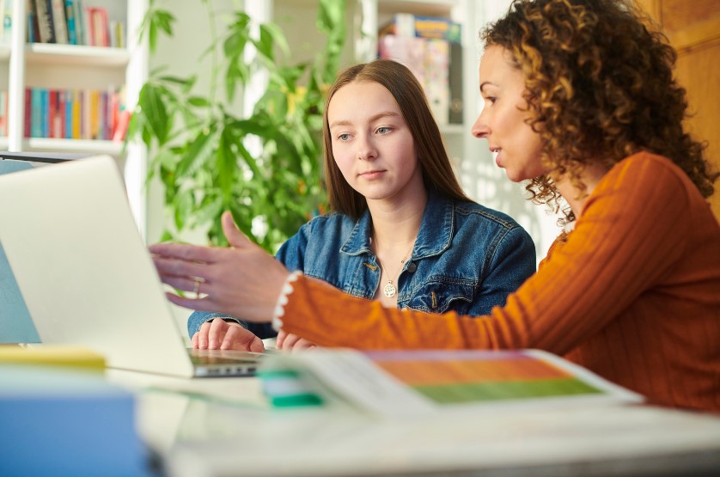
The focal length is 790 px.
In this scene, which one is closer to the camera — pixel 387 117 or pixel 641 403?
pixel 641 403

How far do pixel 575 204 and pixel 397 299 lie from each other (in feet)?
1.75

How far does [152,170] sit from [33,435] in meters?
2.70

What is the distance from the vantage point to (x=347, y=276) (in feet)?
5.62

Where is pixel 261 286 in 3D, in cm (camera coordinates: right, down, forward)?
(-11, 5, 89)

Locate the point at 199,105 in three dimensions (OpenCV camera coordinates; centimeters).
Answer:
(-61, -51, 302)

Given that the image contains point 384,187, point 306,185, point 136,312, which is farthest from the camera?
point 306,185

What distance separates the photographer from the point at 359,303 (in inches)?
35.9

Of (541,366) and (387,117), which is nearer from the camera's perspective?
(541,366)

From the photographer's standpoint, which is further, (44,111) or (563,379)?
(44,111)

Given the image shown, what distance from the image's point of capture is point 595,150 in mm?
1117

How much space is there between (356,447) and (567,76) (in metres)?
0.75

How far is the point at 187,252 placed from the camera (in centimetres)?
89

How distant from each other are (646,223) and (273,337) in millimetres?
1044

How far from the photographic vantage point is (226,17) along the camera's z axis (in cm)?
353

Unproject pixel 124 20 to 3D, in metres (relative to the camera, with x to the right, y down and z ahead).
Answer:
(-1.08, -1.00, 3.62)

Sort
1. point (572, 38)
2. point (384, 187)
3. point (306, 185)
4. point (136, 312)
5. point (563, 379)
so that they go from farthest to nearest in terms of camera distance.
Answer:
point (306, 185), point (384, 187), point (572, 38), point (136, 312), point (563, 379)

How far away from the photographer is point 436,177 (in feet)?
5.59

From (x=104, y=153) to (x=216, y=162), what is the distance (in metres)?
0.95

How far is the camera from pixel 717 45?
2.32m

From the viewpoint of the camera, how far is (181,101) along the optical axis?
3512 millimetres

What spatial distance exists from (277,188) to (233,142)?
1.21 feet

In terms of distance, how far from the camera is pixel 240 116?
3.67 m
